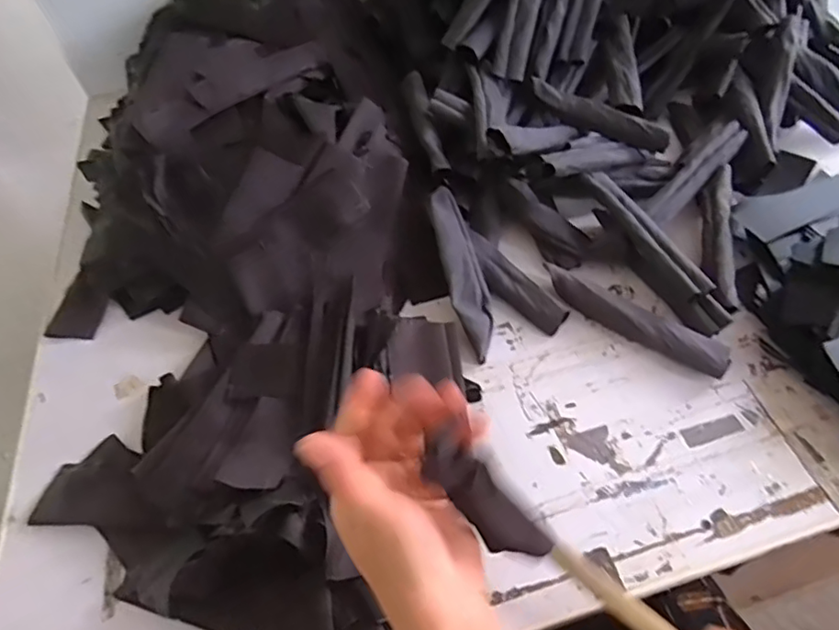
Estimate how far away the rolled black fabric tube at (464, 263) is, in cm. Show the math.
Endpoints: (442, 186), (485, 359)
Actual size ≈ 17.5 cm
Apparent size = √((485 − 442)² + (359 − 186)²) = 178 px
Focal length ≈ 580 px
Distance from the camera = focal length × actual size ÷ apparent size = 580 × 17.5 ÷ 178 = 57.0 cm
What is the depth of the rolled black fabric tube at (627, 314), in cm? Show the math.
Endpoints: (551, 283), (728, 366)
Actual size ≈ 18.0 cm
Apparent size = √((728 − 551)² + (366 − 283)²) = 195 px
Distance from the camera = focal length × actual size ÷ apparent size = 580 × 18.0 ÷ 195 = 53.5 cm
